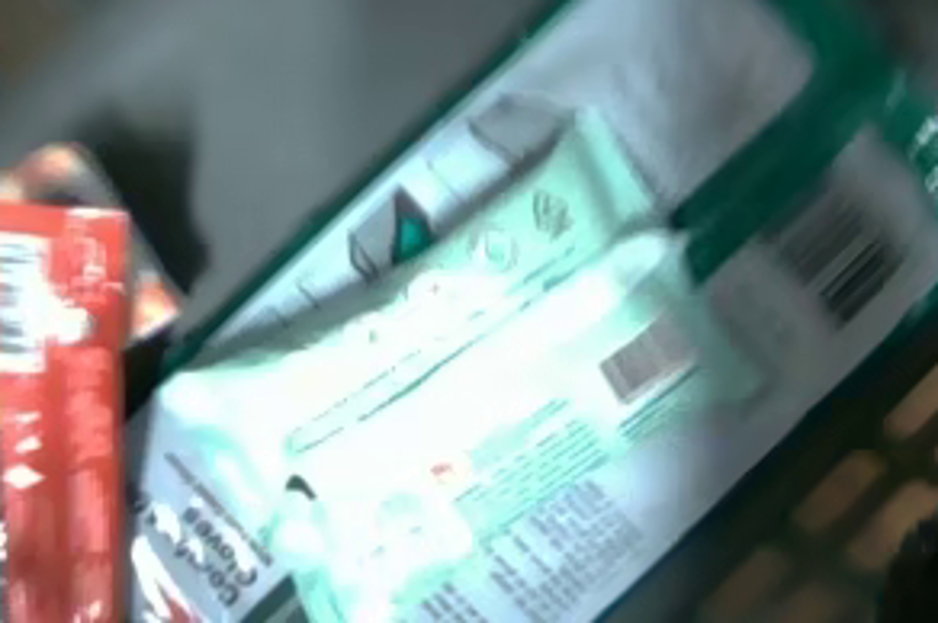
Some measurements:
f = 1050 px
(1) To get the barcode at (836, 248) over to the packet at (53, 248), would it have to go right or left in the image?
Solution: Left.
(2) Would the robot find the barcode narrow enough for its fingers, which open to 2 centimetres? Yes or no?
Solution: No.
